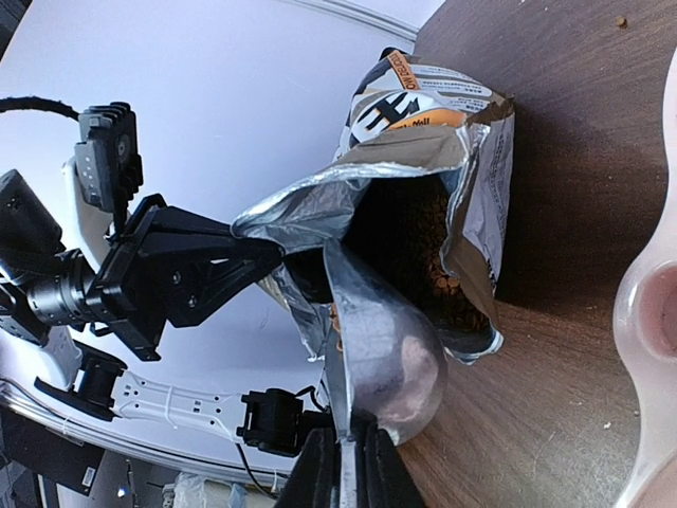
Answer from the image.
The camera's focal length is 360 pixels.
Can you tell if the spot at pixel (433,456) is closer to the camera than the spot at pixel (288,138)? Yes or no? Yes
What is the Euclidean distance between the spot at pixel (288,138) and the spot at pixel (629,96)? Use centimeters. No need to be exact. approx 59 cm
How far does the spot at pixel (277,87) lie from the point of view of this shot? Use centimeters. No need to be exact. Roughly 65 cm.
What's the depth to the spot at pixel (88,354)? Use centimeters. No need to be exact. The camera is 40 cm from the spot at pixel (88,354).
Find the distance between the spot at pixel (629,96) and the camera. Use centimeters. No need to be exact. That's 16 cm.
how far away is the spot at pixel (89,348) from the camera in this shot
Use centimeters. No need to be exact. The camera is 41 cm from the spot at pixel (89,348).
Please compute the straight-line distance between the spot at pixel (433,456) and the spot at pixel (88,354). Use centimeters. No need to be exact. Roughly 46 cm in a straight line.
